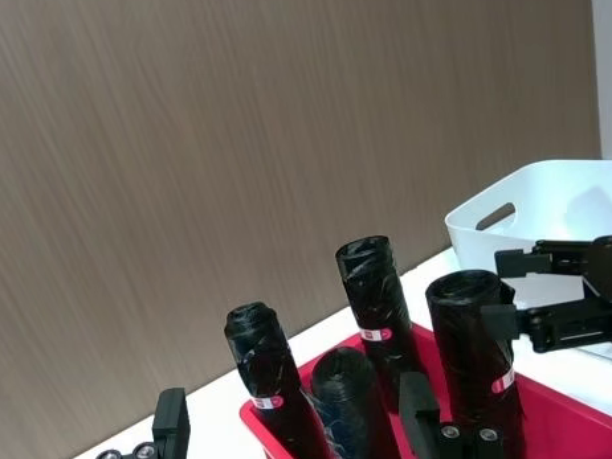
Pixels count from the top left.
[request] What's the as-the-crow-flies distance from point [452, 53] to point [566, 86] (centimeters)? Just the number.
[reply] 23.6
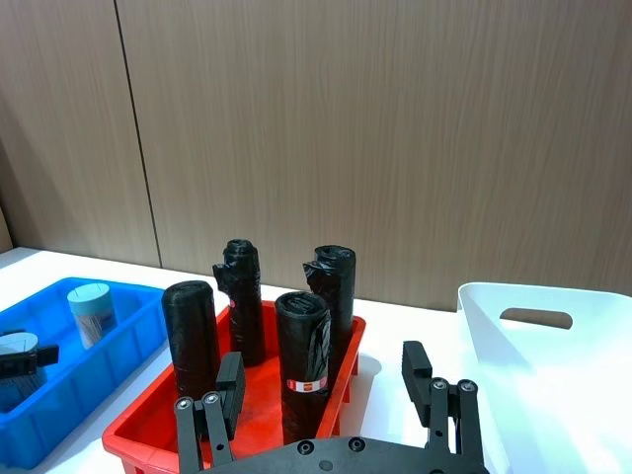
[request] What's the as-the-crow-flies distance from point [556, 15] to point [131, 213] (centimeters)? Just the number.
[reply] 71.7
